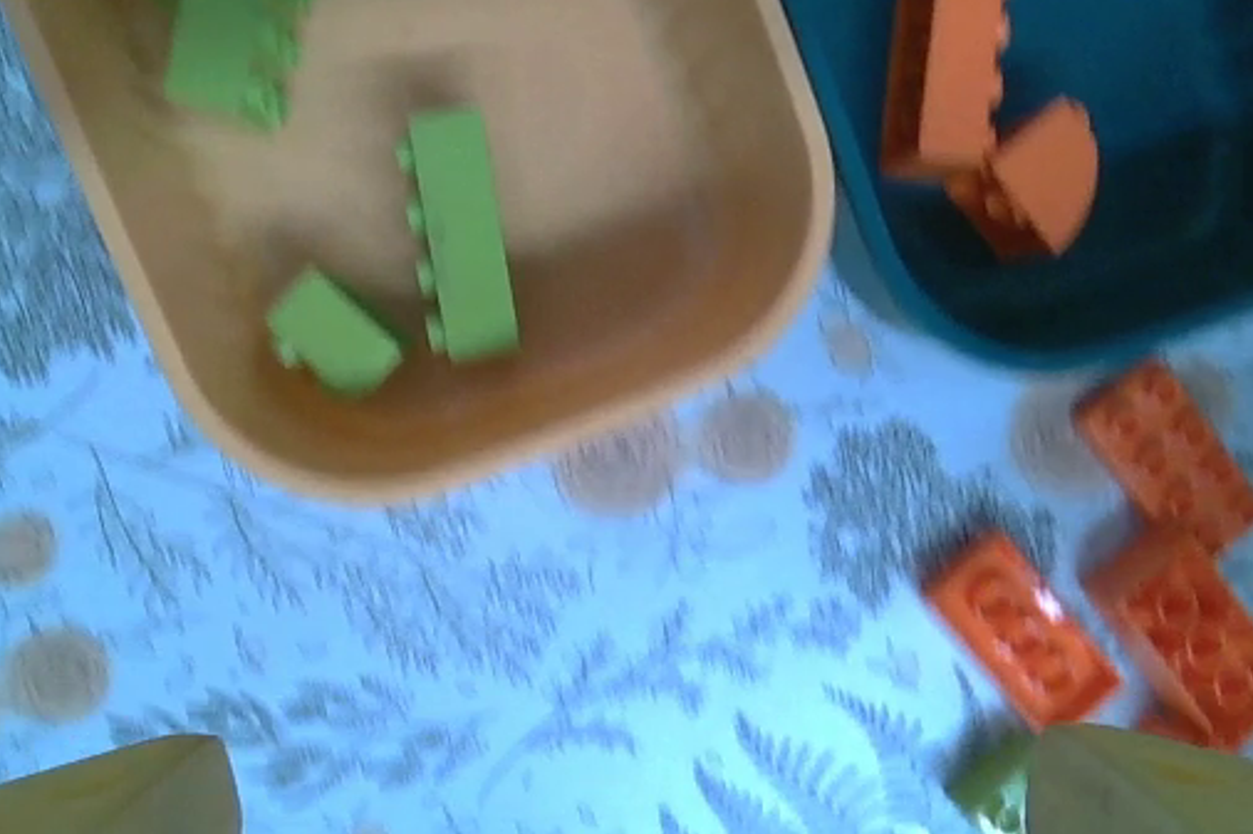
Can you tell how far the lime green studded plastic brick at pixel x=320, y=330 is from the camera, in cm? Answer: 25.1 centimetres.
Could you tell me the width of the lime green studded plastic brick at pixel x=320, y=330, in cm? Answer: 2.1 centimetres.
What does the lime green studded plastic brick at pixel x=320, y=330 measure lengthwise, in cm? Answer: 3.4 centimetres.
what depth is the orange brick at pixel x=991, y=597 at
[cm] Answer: 29.9 centimetres.
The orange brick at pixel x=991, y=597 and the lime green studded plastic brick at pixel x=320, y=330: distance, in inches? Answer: 8.4 inches.
